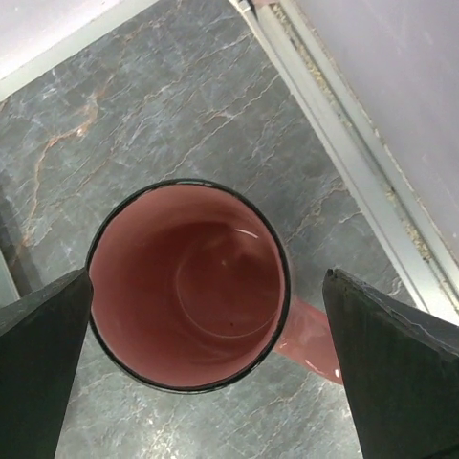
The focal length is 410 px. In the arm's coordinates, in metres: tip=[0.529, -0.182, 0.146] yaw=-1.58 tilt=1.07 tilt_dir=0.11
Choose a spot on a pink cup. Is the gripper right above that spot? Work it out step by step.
Pink cup: pixel (196, 308)
Where the gripper would land: (243, 286)
Gap right in the picture ~ -0.029 m
Gap up in the picture ~ -0.012 m
Picture right, in the arm's axes = (cos(yaw), sin(yaw)) = (cos(-1.58), sin(-1.58)) = (-0.009, -1.000)
Picture up, in the arm's axes = (-sin(yaw), cos(yaw)) = (1.000, -0.009)
Move = gap right * picture right + gap up * picture up = -0.029 * (-0.009, -1.000) + (-0.012) * (1.000, -0.009) = (-0.012, 0.029) m
New position = tip + move = (0.529, -0.182) + (-0.012, 0.029) = (0.517, -0.153) m
Length of the move = sqrt((-0.012)**2 + 0.029**2) = 0.031 m
Lined up (within 0.02 m)? 0.031 >= 0.02, so no
